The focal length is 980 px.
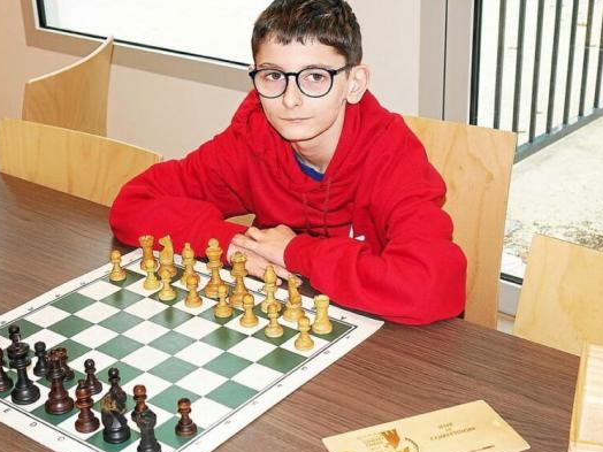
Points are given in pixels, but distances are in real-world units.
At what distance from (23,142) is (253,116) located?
618 mm

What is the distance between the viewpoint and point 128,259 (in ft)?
5.97

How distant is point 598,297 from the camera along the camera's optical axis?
5.13 feet

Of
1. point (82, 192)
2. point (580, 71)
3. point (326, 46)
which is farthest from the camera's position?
point (580, 71)

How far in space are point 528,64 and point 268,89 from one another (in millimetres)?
1445

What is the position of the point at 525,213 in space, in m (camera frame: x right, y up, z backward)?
(0.69, 0.04, -3.08)

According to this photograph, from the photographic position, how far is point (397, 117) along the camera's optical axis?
1859 millimetres

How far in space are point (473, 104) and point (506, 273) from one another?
535mm

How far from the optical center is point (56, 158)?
2.20m

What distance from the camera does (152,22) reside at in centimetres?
389

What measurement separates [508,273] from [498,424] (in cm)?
182

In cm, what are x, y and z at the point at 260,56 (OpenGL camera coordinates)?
(-7, 30, -174)

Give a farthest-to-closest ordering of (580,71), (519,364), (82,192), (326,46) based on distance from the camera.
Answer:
(580,71), (82,192), (326,46), (519,364)

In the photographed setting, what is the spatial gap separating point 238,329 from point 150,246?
0.29m

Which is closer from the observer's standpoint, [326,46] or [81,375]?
[81,375]

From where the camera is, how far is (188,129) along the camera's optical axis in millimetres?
3743

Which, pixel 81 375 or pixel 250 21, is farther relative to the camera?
pixel 250 21

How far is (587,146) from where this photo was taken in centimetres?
294

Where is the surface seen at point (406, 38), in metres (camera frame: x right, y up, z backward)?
(0.31, 0.56, -2.96)

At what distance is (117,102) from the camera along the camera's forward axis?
3965 millimetres

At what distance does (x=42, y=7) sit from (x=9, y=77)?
0.42m

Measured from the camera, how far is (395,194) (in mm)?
1742
